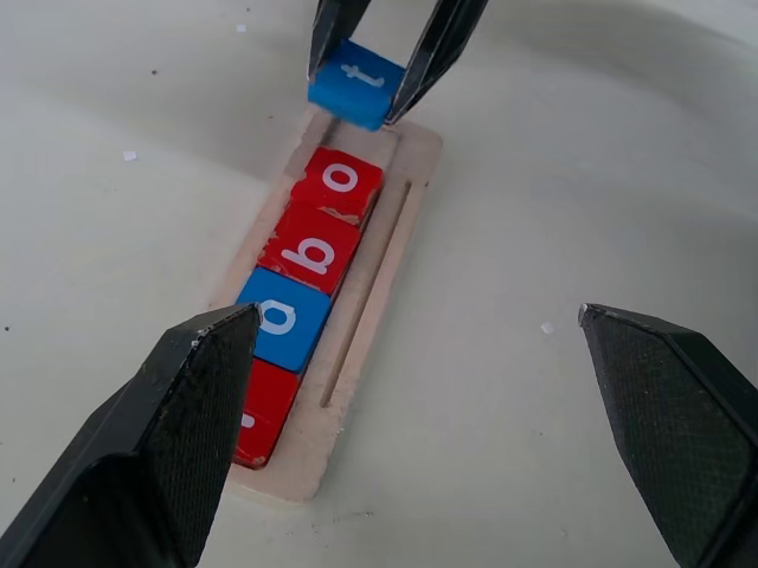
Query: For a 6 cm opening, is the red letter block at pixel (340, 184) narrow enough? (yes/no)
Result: Yes.
